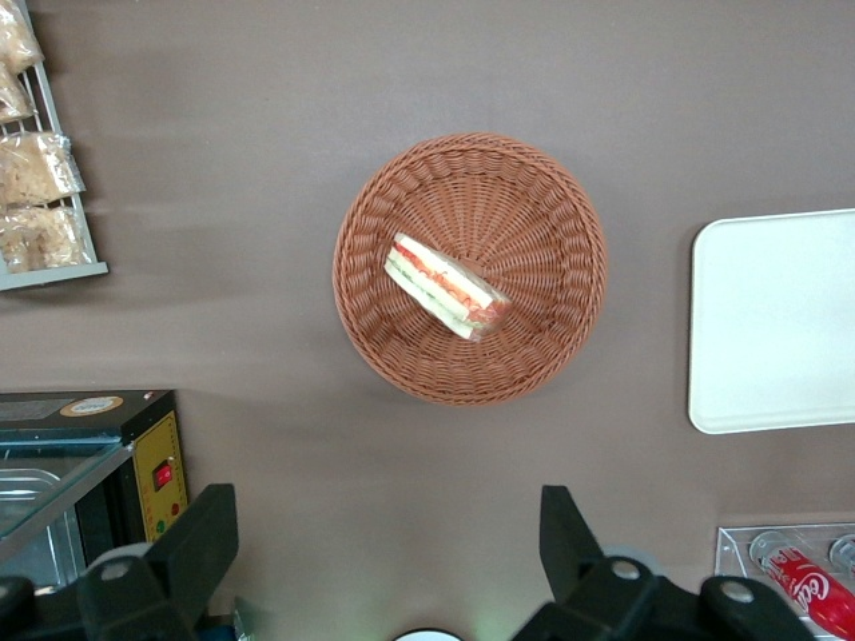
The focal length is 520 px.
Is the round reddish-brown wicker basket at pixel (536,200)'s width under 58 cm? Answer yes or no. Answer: yes
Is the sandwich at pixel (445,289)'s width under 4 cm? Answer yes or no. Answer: no
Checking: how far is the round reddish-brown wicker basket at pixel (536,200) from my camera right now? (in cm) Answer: ~57.9 cm
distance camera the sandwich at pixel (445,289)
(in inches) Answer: ~20.3 in
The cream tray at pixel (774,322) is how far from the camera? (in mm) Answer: ~625 mm
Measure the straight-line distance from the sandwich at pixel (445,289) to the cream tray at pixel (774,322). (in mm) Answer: ~419 mm
